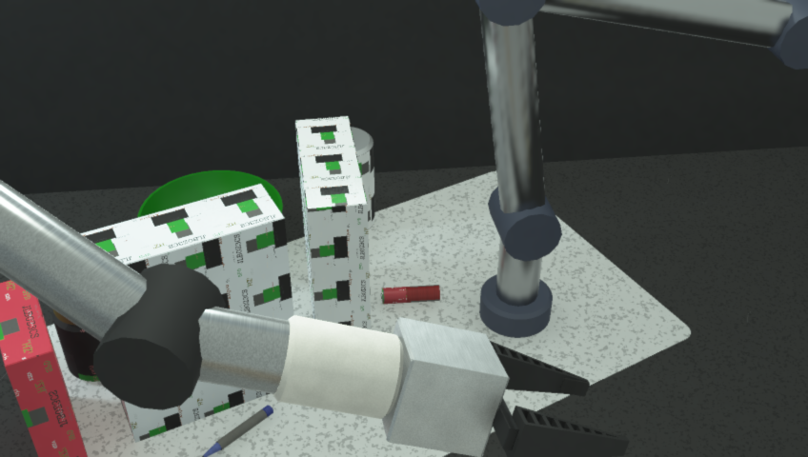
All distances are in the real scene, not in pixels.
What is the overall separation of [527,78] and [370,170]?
1.056ft

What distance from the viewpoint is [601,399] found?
0.943 m

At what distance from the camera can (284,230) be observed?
0.836 meters

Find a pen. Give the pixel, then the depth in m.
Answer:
[240, 430], 0.899 m

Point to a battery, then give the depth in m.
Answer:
[411, 294], 1.044 m

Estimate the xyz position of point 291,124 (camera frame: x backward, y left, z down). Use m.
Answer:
(-1.476, 0.178, -0.165)

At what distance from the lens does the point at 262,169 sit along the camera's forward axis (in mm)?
1523

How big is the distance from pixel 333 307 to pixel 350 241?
0.271 feet

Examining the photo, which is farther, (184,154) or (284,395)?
(184,154)

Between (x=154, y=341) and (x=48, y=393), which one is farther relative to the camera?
(x=48, y=393)

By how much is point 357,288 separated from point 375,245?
23.1 cm

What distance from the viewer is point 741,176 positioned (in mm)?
1255

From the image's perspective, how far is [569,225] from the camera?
46.07 inches

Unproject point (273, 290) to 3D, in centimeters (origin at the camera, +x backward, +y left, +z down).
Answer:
(-87.1, 12.1, 5.8)

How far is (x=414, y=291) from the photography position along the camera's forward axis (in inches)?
41.13

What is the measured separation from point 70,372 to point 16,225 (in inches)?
19.14

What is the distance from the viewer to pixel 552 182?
4.081 feet

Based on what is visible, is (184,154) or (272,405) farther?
(184,154)

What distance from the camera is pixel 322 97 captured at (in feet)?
4.766
